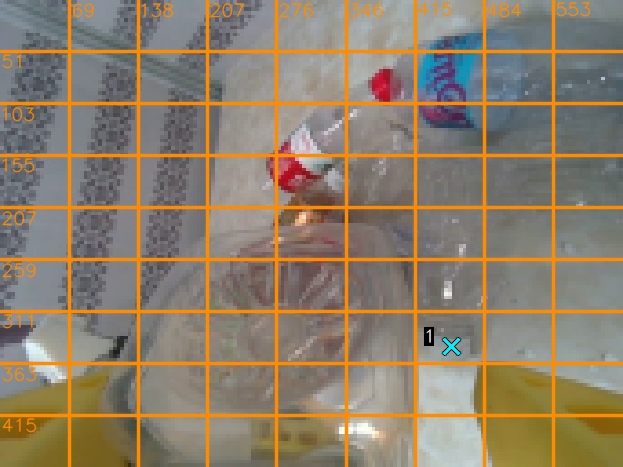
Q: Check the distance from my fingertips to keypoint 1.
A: About 244 mm.
